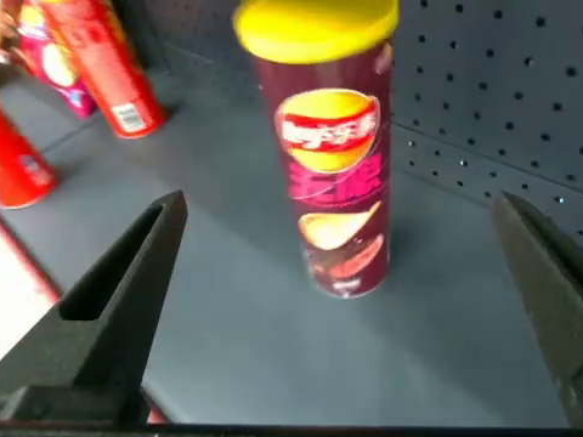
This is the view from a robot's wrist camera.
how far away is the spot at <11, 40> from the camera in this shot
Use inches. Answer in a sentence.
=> The depth of the spot at <11, 40> is 25.5 inches.
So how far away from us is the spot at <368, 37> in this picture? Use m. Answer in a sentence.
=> The range from the camera to the spot at <368, 37> is 0.152 metres.
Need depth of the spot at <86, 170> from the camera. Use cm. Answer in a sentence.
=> Seen from the camera, the spot at <86, 170> lies at a depth of 47.0 centimetres.
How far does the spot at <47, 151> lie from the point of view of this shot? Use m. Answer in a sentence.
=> The range from the camera to the spot at <47, 151> is 0.510 metres.
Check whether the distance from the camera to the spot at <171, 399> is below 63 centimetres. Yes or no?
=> Yes.
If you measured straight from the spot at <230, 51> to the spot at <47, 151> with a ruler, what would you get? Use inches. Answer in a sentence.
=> From the spot at <230, 51> to the spot at <47, 151> it is 10.3 inches.
